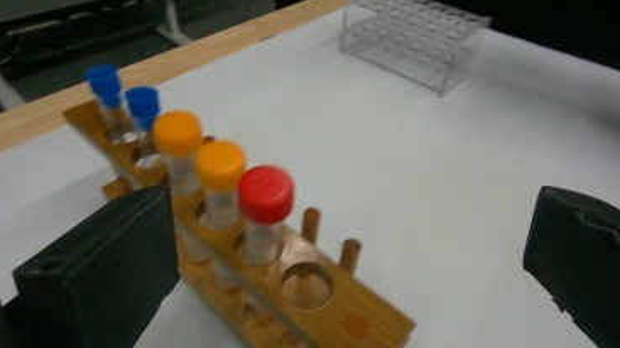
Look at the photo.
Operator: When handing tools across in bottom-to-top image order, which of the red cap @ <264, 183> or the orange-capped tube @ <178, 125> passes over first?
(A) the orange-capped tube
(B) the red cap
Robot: B
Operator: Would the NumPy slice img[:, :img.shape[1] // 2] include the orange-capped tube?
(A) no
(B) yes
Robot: B
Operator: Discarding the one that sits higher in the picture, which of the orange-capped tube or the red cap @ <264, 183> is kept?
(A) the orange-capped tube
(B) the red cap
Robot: B
